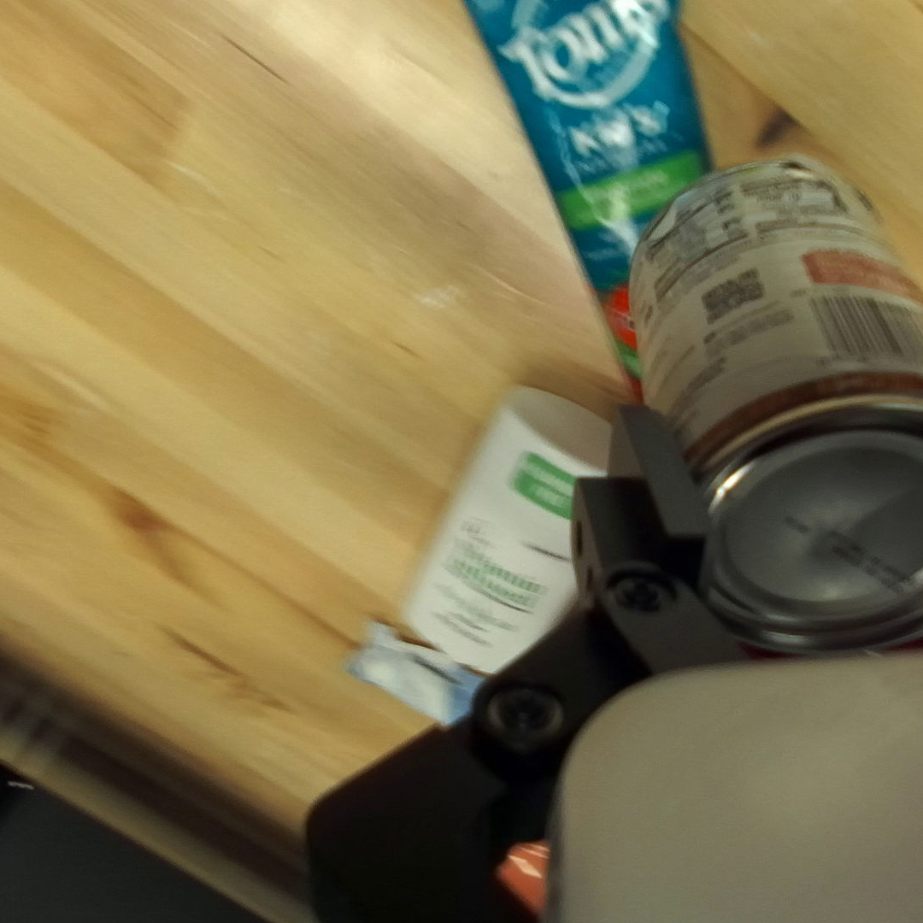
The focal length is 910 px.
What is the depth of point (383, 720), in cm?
44.8
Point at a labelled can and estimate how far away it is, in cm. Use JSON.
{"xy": [814, 308], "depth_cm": 13.8}
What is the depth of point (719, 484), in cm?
12.7
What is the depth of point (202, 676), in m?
0.465
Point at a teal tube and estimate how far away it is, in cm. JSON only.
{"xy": [609, 147], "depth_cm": 23.3}
